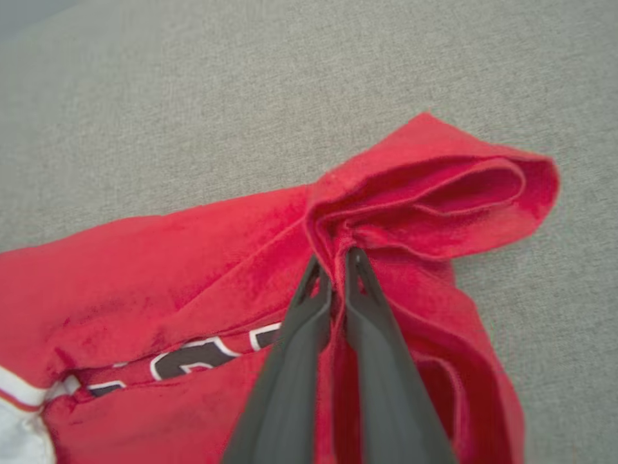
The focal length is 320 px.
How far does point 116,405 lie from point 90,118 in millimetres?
195

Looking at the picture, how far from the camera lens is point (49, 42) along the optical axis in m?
0.301

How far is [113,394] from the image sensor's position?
164mm

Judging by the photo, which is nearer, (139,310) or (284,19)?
(139,310)

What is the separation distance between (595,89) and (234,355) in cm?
23.1

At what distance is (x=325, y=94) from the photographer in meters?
0.191

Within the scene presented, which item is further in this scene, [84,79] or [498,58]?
[84,79]

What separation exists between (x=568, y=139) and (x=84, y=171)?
29.0 centimetres

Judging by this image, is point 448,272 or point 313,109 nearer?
point 448,272

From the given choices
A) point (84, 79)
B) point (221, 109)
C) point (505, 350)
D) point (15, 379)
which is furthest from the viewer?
point (84, 79)

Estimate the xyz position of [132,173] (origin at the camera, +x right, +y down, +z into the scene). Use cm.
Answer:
(-11.2, -3.7, 20.6)

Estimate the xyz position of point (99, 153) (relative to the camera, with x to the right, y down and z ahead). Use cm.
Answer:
(-14.2, -5.4, 22.0)

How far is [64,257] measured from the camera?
0.601ft

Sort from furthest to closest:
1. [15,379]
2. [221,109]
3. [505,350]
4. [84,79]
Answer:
[84,79]
[221,109]
[15,379]
[505,350]

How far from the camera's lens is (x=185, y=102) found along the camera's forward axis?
8.51 inches

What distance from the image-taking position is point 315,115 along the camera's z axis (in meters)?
0.188

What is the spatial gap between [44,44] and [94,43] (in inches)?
2.99

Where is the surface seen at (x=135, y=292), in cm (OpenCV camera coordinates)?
(-8.8, 3.1, 16.5)

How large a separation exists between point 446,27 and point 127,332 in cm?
25.2

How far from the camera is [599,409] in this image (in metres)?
0.123

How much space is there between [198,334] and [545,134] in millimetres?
201

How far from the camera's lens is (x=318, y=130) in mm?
184

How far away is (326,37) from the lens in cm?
20.8
